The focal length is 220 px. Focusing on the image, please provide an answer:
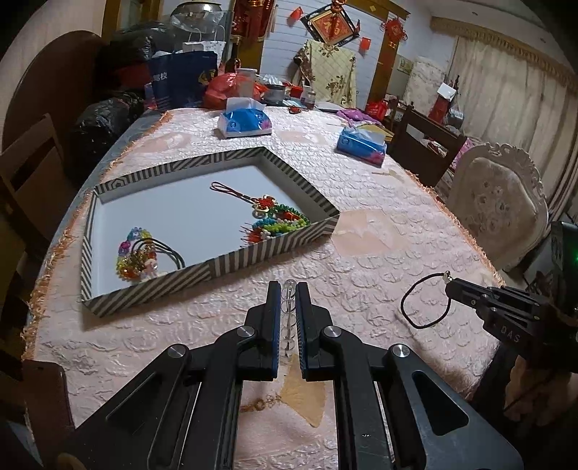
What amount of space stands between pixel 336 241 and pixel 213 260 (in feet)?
0.569

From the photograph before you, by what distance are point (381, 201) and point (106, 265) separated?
476 millimetres

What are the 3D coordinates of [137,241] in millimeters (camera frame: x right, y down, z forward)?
(-192, 6, 243)

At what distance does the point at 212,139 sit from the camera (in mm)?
511

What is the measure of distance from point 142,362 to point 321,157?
0.521 m

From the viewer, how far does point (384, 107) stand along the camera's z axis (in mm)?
2795

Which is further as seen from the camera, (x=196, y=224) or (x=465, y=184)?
(x=465, y=184)

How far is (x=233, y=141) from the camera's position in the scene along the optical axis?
514 millimetres

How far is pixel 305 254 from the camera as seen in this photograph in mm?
285

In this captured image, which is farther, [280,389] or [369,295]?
[369,295]

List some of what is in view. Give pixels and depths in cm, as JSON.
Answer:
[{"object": "striped tray", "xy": [274, 249], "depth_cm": 26.2}]

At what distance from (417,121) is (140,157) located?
1189mm

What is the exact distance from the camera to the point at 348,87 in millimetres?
2580

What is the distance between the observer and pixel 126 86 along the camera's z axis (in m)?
0.819

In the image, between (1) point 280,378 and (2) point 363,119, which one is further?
(2) point 363,119

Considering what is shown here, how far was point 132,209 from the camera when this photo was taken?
288 mm

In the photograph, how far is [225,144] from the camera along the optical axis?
0.496 m

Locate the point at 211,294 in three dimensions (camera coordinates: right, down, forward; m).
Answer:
(-0.079, 0.061, 0.223)
